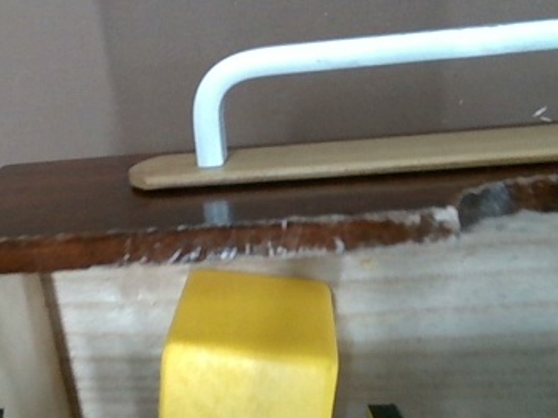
To line up with the block @ x=249, y=361, the gripper should sidestep right.
best vertical move in the frame to get away from the block @ x=249, y=361: down
